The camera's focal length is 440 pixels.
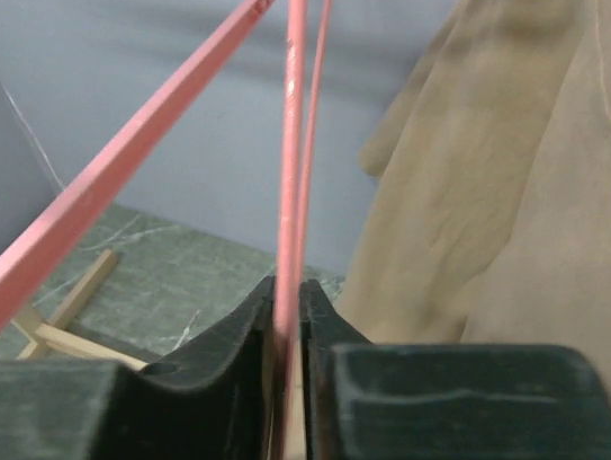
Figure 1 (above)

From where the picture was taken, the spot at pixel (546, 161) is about 21.8 cm away.
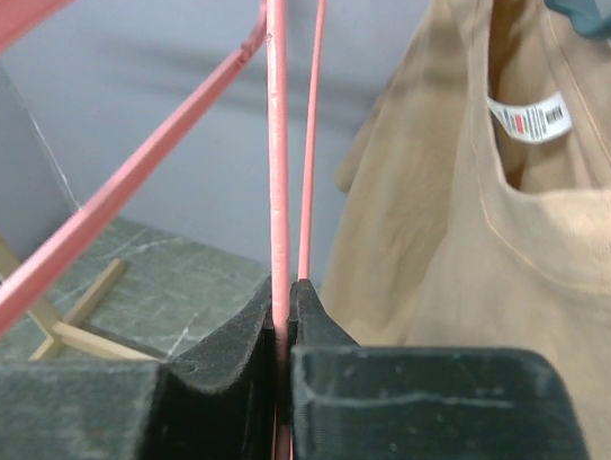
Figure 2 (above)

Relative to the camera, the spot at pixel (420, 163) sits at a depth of 35.1 cm.
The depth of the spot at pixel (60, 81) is 58.9 cm.
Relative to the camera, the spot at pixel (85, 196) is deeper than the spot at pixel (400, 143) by 41.4 cm.
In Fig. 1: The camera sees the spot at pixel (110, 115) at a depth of 54.8 cm.
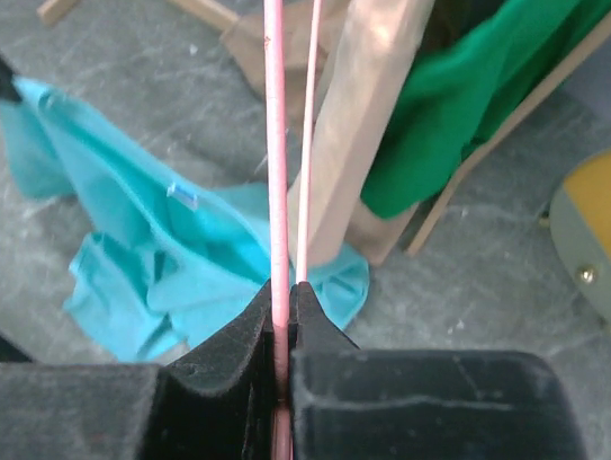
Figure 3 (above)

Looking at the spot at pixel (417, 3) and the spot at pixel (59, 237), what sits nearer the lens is the spot at pixel (417, 3).
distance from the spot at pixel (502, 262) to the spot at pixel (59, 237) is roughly 56.1 cm
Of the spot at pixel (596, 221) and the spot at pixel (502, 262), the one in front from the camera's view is the spot at pixel (596, 221).
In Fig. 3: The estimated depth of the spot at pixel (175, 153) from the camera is 58.1 cm.
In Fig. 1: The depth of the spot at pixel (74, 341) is 48.9 cm.
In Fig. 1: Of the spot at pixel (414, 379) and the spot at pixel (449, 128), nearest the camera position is the spot at pixel (414, 379).
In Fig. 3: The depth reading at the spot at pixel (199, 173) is 57.6 cm.
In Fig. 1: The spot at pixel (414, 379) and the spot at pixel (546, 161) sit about 21.5 cm from each other.
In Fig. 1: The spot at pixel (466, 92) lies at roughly 27.3 cm from the camera.
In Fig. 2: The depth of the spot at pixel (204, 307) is 64.1 cm.
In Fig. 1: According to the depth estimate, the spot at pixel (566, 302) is 17.7 cm from the camera.
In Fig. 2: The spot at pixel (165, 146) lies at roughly 26.0 cm from the camera.
